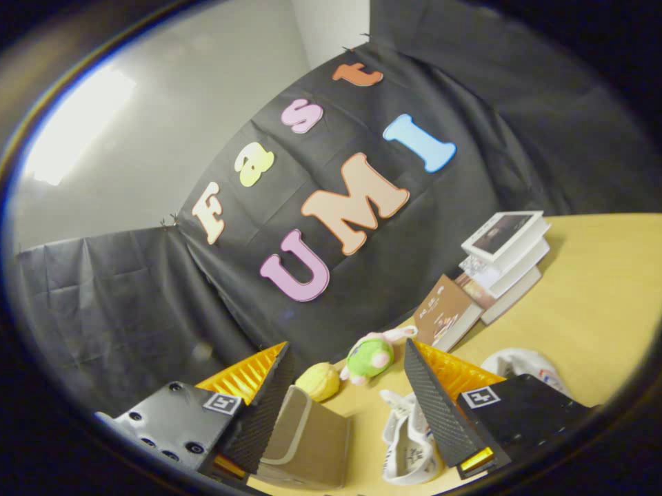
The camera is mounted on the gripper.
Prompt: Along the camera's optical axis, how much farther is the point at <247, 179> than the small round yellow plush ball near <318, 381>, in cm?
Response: 55.3 centimetres

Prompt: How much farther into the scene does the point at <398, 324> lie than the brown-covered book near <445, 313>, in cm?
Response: 45.0 centimetres

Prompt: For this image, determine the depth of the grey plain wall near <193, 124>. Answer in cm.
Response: 103.0 centimetres

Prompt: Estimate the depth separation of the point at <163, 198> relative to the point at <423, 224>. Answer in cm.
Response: 37.5 centimetres

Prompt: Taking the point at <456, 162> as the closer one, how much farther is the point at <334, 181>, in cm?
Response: 20.7 centimetres

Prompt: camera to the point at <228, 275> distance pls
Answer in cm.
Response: 119.2 centimetres

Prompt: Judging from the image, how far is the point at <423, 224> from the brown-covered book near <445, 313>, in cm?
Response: 49.9 centimetres

